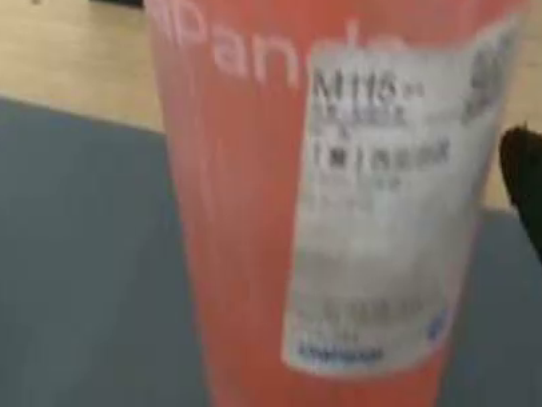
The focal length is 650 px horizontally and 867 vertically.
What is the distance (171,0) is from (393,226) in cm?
4.6

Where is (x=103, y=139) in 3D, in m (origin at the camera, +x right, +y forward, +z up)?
(-0.082, 0.309, 0.023)

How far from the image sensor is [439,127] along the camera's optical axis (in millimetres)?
104

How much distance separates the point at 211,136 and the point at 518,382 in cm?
15.1

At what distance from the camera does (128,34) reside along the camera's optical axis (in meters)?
0.38

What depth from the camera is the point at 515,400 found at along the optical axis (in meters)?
0.22

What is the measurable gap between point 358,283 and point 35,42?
0.32 m

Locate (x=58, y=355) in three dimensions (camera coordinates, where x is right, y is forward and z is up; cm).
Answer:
(-7.6, 22.6, -4.1)

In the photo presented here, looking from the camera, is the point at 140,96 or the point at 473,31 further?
the point at 140,96

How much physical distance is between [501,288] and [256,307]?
148 millimetres

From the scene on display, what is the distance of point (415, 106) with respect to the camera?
100 millimetres

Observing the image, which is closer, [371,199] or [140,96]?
[371,199]

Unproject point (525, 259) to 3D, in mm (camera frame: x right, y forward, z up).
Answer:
(93, 258, -15)

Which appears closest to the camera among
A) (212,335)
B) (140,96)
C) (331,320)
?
(331,320)

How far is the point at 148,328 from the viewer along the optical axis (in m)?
0.23

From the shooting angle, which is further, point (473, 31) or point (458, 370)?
point (458, 370)

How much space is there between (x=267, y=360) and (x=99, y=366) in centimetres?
10.8

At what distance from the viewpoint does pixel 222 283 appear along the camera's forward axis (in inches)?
5.20

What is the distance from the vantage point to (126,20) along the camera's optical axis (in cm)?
39.6

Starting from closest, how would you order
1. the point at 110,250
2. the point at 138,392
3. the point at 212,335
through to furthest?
1. the point at 212,335
2. the point at 138,392
3. the point at 110,250

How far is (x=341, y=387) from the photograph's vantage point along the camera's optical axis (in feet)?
0.44

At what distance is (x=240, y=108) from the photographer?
0.10m
